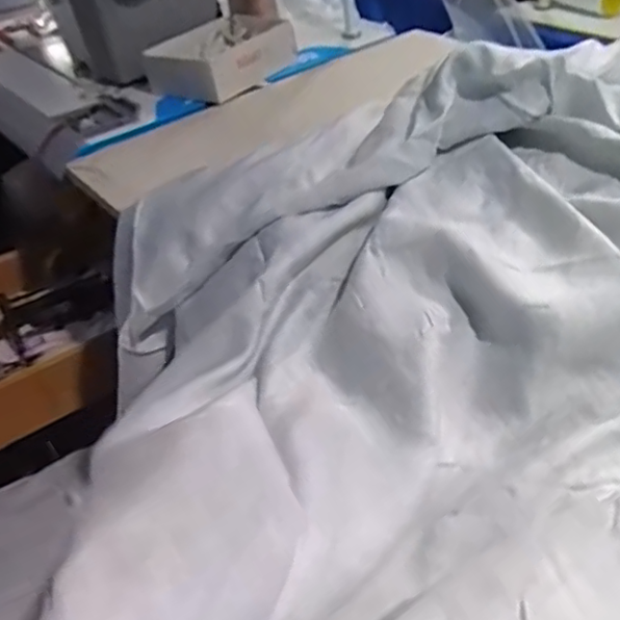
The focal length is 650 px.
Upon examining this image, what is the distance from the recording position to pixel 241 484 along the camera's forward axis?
26.5 centimetres

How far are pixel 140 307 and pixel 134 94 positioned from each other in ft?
1.509

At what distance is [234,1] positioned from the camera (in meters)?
1.041

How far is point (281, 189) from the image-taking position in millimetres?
554

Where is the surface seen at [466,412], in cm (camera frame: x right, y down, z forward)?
(10.0, 6.5, 40.2)

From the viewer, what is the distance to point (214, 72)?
837mm

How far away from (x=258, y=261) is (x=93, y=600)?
1.095 ft

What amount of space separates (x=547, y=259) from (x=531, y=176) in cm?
7.7

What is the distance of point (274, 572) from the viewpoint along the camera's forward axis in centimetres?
22.1

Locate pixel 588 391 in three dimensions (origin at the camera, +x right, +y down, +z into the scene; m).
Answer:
(0.171, 0.050, 0.381)

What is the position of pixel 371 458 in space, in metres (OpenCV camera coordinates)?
(0.034, 0.080, 0.344)

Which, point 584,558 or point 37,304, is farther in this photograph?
point 37,304

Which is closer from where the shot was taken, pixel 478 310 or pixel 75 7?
pixel 478 310

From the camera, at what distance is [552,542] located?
0.250 metres

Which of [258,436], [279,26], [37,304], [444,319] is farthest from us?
[37,304]

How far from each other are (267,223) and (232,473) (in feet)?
0.890

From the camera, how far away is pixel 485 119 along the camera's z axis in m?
0.533

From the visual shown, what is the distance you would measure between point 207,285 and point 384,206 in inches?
6.14

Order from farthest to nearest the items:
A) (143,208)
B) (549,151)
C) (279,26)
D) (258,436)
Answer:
1. (279,26)
2. (143,208)
3. (549,151)
4. (258,436)

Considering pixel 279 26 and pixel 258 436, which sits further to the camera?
pixel 279 26

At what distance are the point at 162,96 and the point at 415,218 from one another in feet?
1.714

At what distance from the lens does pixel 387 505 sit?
30.9 cm

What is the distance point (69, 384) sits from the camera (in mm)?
886
